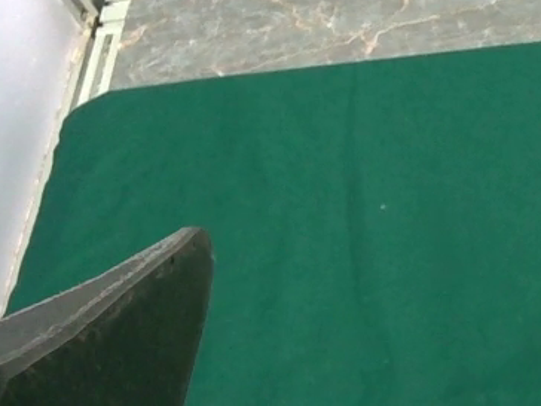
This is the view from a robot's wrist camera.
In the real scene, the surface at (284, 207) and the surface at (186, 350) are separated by 36.9 centimetres, point to point.
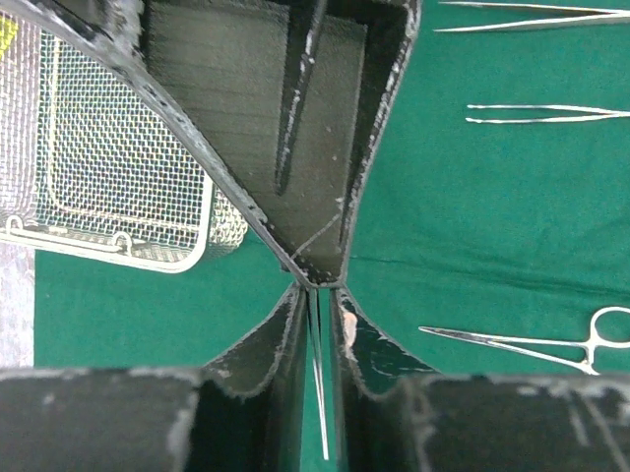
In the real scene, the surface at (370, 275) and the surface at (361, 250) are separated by 1.9 centimetres, point to point.
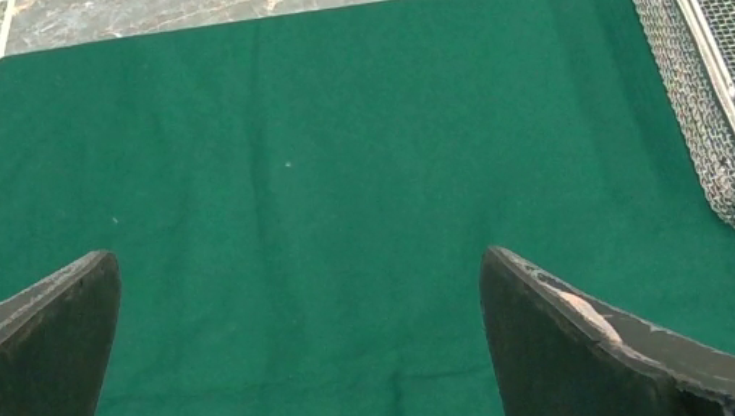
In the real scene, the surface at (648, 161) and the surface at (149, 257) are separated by 34.7 centimetres, point to point.
